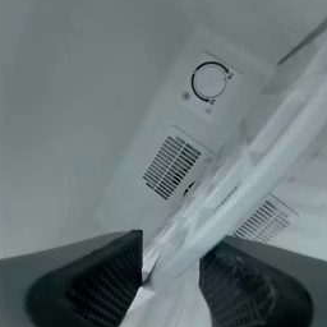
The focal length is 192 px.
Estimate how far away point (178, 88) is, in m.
0.22
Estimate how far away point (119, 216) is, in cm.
28.6
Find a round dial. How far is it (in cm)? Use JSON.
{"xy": [208, 82], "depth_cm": 20.4}
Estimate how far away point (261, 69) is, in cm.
18.1
